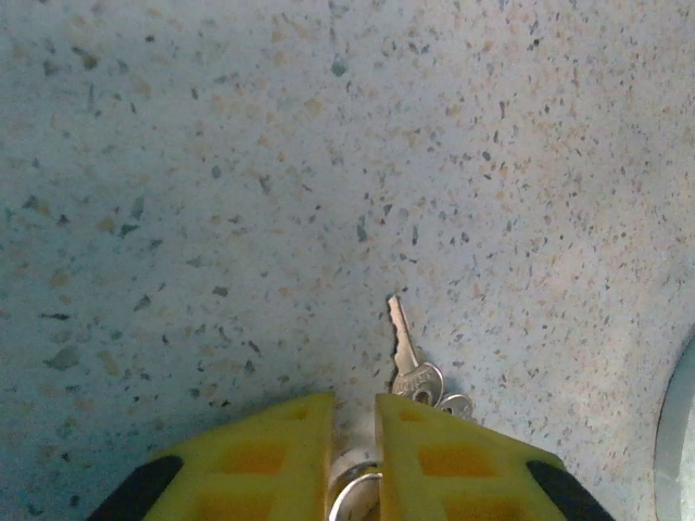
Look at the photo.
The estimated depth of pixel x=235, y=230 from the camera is 0.083 metres.
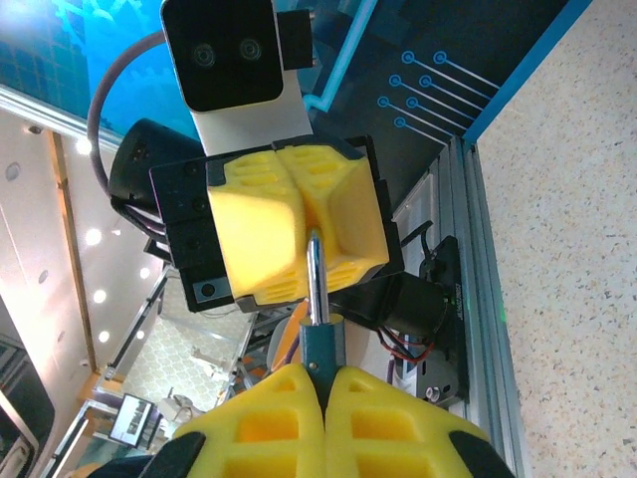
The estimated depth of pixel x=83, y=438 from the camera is 3.047 metres.
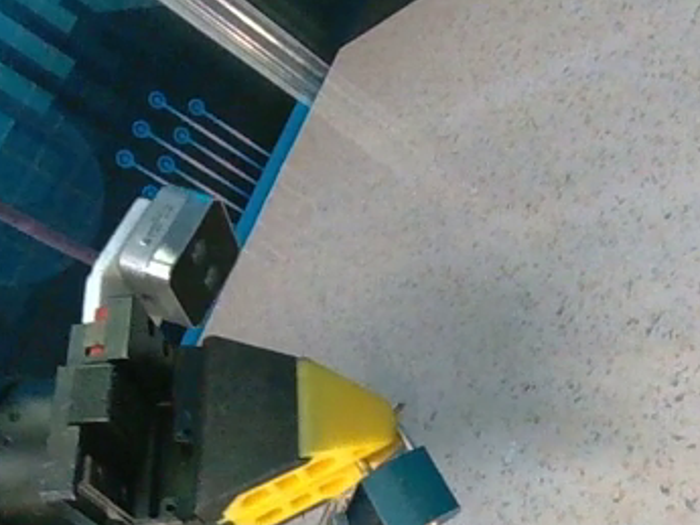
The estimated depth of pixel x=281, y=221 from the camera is 0.737 metres.
